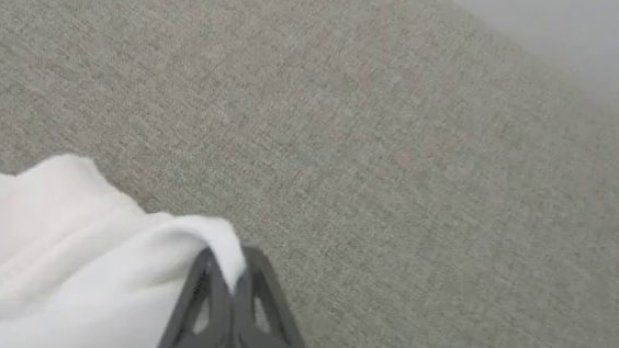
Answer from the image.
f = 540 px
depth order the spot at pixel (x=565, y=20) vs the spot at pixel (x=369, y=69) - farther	spot at pixel (x=565, y=20)
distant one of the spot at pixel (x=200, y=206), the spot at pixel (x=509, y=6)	spot at pixel (x=509, y=6)
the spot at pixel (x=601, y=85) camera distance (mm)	348
